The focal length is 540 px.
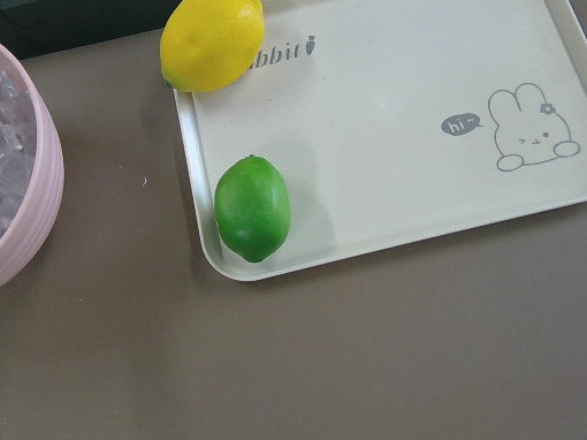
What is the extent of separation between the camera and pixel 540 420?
1.131 ft

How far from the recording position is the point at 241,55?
0.387m

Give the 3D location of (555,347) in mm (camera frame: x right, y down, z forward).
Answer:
(171, 83, 356)

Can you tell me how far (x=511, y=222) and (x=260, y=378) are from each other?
204 millimetres

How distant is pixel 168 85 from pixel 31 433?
26.4 cm

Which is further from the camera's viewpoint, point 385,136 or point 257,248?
point 385,136

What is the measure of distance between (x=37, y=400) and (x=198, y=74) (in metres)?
0.255

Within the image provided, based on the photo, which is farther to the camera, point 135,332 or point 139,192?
point 139,192

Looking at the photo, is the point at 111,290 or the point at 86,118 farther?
the point at 86,118

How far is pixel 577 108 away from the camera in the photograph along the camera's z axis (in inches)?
15.58

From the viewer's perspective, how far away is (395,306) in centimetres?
37.0

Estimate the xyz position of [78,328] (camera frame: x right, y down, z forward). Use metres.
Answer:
(-0.153, 0.078, 0.381)

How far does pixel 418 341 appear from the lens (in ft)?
1.190

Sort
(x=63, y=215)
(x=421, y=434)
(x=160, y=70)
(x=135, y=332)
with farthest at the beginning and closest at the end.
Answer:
(x=160, y=70)
(x=63, y=215)
(x=135, y=332)
(x=421, y=434)

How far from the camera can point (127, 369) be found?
37.2cm

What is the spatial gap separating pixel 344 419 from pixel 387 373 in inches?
1.61

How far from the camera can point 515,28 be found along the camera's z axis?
1.367 feet

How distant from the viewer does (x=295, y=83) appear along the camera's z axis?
16.45 inches

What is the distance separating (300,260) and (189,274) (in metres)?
0.081

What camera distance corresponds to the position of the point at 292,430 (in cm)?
35.4

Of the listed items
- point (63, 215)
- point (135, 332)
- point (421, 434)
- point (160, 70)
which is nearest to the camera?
point (421, 434)

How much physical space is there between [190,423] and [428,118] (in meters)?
0.275

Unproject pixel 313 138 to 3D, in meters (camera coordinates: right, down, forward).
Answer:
(0.015, -0.062, 0.405)
